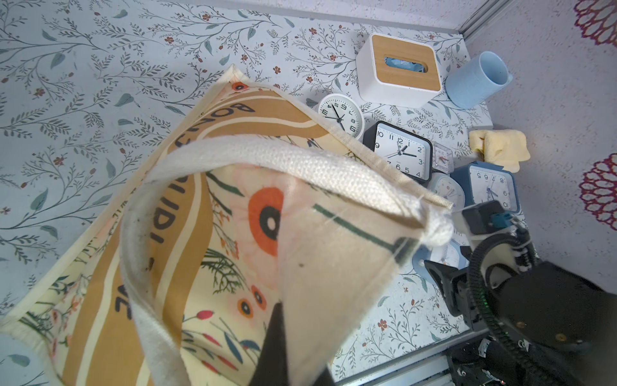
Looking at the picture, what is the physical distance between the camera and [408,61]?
0.478 meters

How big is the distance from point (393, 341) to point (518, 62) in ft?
2.493

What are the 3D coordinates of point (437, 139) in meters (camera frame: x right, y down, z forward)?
(0.356, -0.119, 0.533)

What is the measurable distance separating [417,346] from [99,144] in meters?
0.650

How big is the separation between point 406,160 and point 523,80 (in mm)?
465

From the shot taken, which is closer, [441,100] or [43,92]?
[43,92]

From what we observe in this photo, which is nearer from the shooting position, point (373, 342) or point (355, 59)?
point (373, 342)

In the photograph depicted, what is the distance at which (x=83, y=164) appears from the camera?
0.333 metres

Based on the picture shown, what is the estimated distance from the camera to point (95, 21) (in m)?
0.382

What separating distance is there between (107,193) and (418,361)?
605mm

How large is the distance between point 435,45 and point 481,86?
0.180 meters

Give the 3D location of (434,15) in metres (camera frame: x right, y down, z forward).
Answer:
(0.407, -0.471, 0.619)

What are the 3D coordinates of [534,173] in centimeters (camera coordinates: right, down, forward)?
(65.8, -4.6, 58.9)

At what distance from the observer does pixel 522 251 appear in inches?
9.29

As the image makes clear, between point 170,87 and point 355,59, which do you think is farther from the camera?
point 355,59

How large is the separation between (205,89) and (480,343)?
71.3cm

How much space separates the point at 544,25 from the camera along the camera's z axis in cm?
54.0

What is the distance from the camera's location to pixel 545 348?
170mm

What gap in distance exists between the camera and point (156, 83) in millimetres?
387

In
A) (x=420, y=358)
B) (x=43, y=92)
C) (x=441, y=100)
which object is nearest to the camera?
(x=43, y=92)

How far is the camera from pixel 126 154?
0.350m

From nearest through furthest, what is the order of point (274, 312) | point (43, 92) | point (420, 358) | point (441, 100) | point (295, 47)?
point (274, 312) < point (43, 92) < point (420, 358) < point (295, 47) < point (441, 100)

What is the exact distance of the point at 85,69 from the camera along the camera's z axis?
1.187 ft
